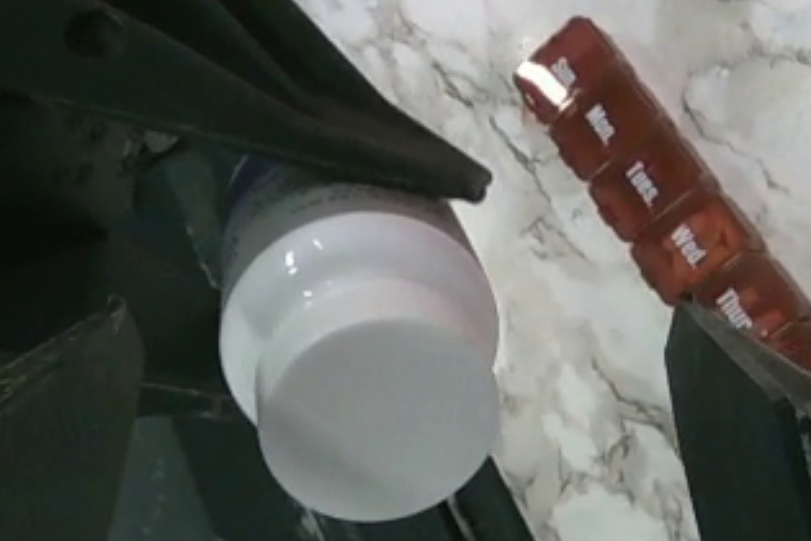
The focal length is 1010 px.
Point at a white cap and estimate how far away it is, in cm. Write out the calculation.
Location: (377, 405)
Opposite edges: (255, 410), (496, 389)
Size in pixels = sqrt((496 - 255)^2 + (410 - 389)^2) = 242 px
True size: about 3.8 cm
Distance from the camera = focal length * true size / size in pixels = 1010 * 3.8 / 242 = 15.9 cm
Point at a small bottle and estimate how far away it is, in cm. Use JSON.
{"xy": [361, 323], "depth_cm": 15.3}
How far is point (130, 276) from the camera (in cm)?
22.6
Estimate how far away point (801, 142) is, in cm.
36.2
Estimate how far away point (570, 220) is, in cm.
41.1
